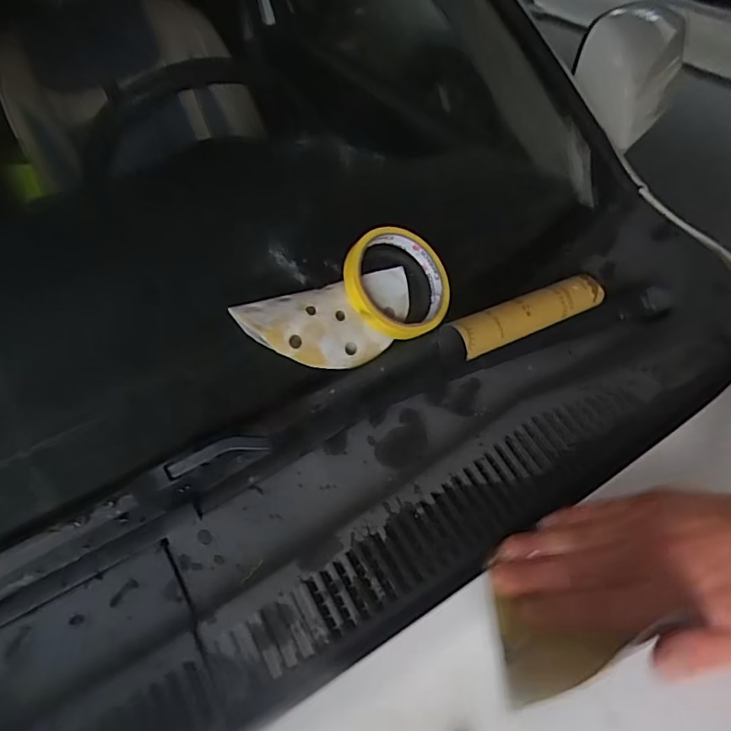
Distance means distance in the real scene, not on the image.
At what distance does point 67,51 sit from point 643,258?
4.404 feet

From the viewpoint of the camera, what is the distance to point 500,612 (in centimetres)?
32.3

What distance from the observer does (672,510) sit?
1.043 feet

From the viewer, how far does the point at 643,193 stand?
613mm

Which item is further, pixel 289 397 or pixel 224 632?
pixel 289 397

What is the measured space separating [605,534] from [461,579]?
0.306 ft

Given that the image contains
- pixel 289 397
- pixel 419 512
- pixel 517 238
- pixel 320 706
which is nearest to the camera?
pixel 320 706

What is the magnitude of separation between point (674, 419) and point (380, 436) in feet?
0.747

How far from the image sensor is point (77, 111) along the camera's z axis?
43.57 inches

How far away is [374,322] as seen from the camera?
40.9 centimetres

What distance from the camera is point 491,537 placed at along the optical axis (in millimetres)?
356

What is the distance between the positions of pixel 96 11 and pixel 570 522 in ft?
4.454

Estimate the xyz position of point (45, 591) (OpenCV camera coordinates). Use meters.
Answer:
(-0.200, 0.141, 0.335)

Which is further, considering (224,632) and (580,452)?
(580,452)

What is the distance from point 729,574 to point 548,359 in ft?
0.696

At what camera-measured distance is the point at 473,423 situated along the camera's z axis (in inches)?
16.23

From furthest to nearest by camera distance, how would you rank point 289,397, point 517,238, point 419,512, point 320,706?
point 517,238, point 289,397, point 419,512, point 320,706

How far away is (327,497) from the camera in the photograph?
1.235 ft

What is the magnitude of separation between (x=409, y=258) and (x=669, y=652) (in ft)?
1.056

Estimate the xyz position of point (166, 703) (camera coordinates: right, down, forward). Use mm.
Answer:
(-111, 189, 298)

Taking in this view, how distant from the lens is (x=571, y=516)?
1.156 ft

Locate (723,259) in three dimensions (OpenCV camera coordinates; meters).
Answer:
(0.380, -0.112, 0.566)

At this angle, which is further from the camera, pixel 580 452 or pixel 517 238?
pixel 517 238
